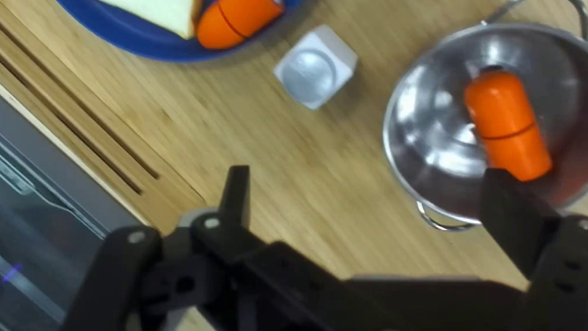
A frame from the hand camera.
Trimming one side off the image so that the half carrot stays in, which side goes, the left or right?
left

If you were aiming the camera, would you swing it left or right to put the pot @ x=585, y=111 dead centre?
right

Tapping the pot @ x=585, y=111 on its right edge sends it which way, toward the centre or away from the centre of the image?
toward the centre

